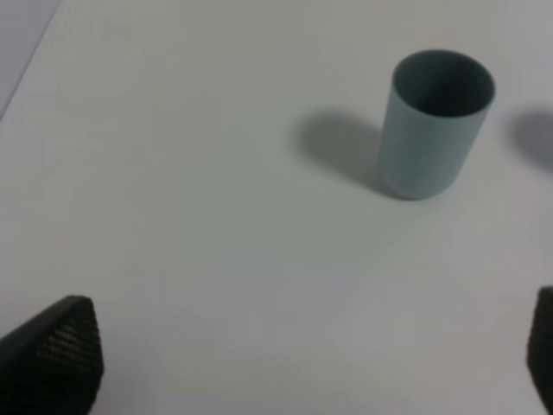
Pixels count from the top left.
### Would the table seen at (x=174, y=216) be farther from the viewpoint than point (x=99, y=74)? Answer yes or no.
no

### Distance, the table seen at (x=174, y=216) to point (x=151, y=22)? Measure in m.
They're about 0.261 metres apart.

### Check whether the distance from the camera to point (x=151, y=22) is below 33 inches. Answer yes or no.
yes

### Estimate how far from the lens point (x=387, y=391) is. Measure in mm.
Maybe 326 millimetres.

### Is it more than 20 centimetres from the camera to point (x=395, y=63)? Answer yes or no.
yes

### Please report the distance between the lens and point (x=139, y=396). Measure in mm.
329 millimetres, roughly.

